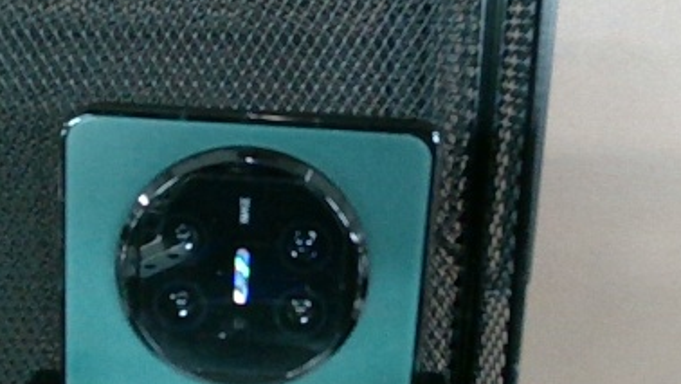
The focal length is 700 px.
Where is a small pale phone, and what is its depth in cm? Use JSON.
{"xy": [247, 251], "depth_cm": 12.5}
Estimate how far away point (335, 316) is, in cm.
12.6
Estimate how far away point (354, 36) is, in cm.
29.6
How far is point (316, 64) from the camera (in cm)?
29.7
